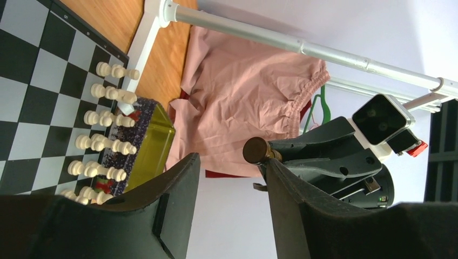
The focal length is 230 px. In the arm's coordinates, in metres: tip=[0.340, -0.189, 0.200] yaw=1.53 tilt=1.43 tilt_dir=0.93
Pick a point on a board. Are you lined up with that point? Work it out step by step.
Board: at (53, 48)
Where the gripper would land, going straight down: left of the picture
Error right in the picture ≈ 0.065 m
Error up in the picture ≈ -0.042 m
Picture right, in the arm's axes = (cos(yaw), sin(yaw)) = (cos(1.53), sin(1.53)) = (0.041, 0.999)
Picture up, in the arm's axes = (-sin(yaw), cos(yaw)) = (-0.999, 0.041)
Move = error right * picture right + error up * picture up = 0.065 * (0.041, 0.999) + (-0.042) * (-0.999, 0.041) = (0.045, 0.063) m
New position = tip + move = (0.340, -0.189) + (0.045, 0.063) = (0.385, -0.126) m
Distance to move = sqrt(0.045^2 + 0.063^2) = 0.077 m
Lined up (within 0.02 m)? 0.077 >= 0.02, so no
